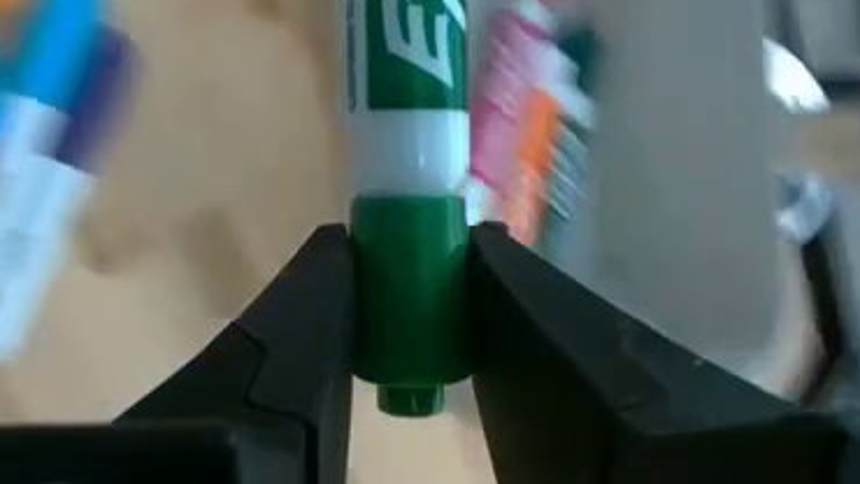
* **the green marker at x=403, y=26 lateral offset from jaws:** Left: 0.4 cm.
* **Wrist camera up/down from the gripper's centerline toward the green marker at x=403, y=26:** Up.
